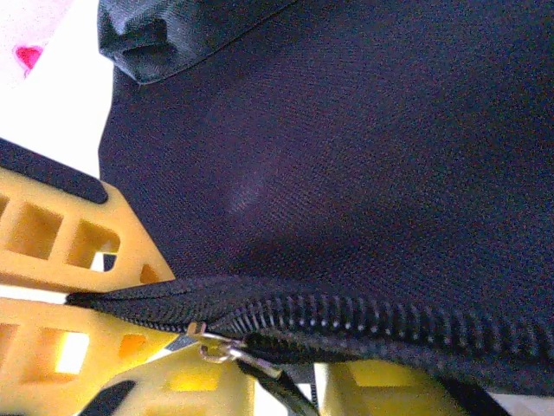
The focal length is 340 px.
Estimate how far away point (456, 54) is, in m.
0.120
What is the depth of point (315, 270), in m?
0.115
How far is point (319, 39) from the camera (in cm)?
15.2
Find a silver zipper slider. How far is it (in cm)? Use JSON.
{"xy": [218, 348], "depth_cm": 7.4}
